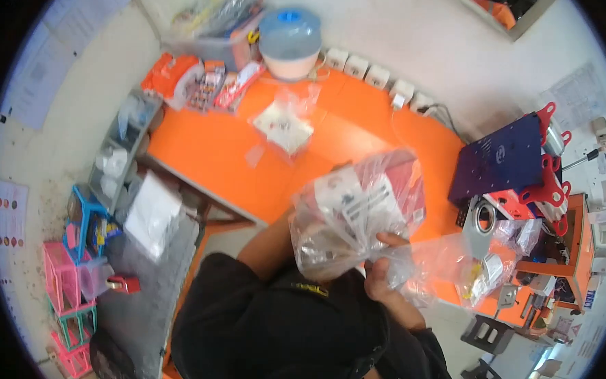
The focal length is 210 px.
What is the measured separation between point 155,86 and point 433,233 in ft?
4.058

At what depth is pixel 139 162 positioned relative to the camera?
0.668m

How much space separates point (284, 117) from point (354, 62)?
37.6 cm

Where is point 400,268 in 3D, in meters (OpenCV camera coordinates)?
(0.113, 0.091, 0.212)

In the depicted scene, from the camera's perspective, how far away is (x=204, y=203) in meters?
1.362

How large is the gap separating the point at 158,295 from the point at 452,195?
4.060 feet

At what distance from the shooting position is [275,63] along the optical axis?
64.8 centimetres

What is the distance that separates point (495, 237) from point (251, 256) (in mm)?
964

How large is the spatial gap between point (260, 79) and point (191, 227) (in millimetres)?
605

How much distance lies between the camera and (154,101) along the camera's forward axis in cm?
62.7

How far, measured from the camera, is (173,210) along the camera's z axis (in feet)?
2.093

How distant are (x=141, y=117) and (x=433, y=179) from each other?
1.188 metres

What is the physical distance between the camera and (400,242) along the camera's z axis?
0.220 metres

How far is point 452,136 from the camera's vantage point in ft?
2.224

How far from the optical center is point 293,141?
2.108 ft

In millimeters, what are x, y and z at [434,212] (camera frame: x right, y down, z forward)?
(508, 84, 697)

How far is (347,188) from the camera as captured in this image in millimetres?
286

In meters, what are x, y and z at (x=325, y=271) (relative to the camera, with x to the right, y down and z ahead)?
(0.031, 0.114, 0.276)
